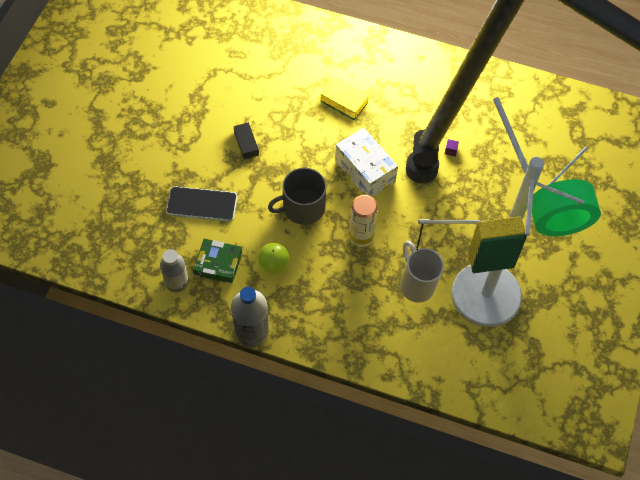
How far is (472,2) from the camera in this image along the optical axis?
3507 mm

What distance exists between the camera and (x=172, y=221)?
2.130 m

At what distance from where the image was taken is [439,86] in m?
2.310

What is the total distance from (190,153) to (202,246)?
0.828 feet

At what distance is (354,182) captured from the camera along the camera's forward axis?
2.177 metres

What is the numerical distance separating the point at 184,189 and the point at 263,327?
40.0 centimetres

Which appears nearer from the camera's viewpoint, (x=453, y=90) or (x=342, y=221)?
(x=453, y=90)

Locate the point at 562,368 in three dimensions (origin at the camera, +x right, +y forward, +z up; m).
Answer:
(0.483, 1.986, -0.256)

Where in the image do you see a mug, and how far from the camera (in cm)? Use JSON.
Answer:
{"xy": [302, 196], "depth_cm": 216.0}

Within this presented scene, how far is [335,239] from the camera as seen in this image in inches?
83.28

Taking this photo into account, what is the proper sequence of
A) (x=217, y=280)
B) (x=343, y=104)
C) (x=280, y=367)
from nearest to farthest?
(x=217, y=280), (x=343, y=104), (x=280, y=367)

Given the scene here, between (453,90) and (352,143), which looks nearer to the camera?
(453,90)

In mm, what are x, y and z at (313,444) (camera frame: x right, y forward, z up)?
(-11, 1678, -344)

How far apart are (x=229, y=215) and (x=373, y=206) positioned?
32.8 centimetres

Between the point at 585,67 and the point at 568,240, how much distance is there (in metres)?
1.435

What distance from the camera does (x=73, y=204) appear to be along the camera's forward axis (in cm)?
214.5

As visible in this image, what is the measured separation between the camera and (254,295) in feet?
6.085

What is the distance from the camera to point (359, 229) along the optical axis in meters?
2.037
